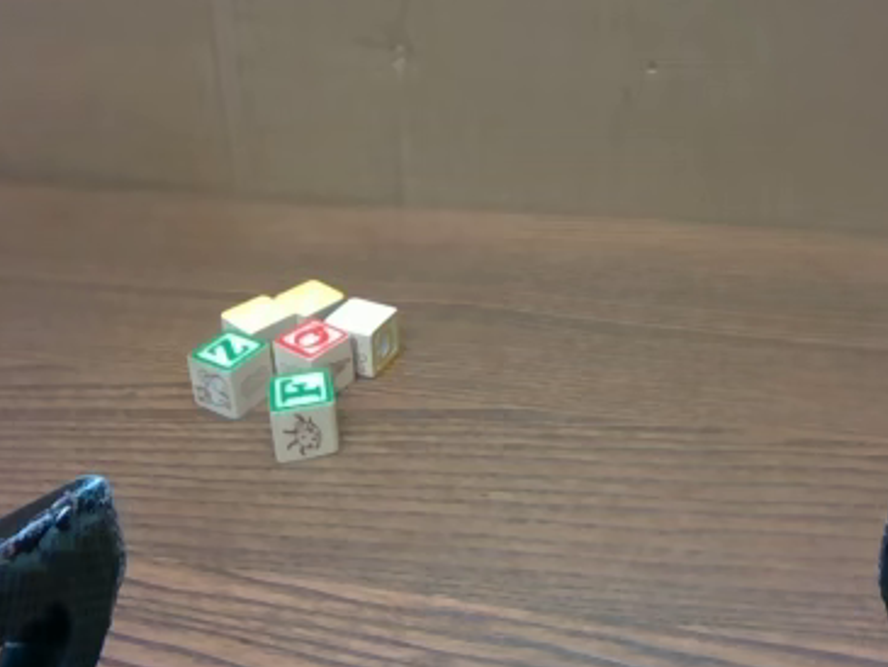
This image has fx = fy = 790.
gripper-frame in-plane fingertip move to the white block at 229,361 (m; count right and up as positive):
[-0.14, -0.15]
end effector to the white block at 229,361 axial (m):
0.26
